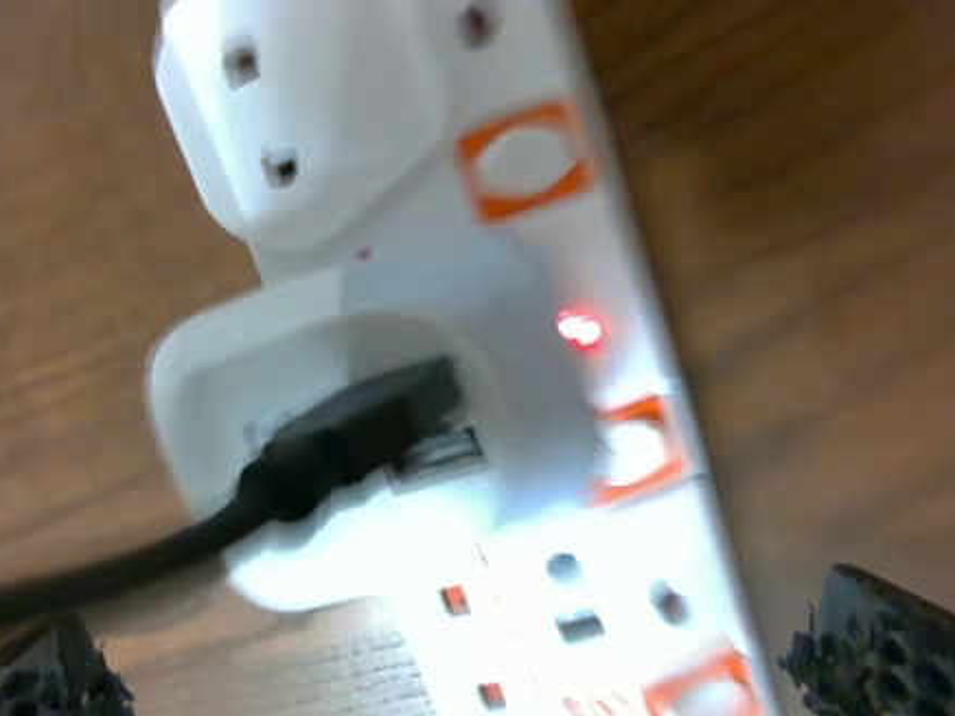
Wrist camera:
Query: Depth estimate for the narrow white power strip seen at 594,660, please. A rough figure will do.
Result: About 147 millimetres.
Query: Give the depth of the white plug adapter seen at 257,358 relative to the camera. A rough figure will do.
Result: About 104 millimetres.
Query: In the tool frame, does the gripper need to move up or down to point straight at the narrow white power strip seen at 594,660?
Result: Down.
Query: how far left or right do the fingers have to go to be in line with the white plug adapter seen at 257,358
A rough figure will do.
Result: Left: 25 millimetres.
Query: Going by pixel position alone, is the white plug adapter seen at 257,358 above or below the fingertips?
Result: Above.
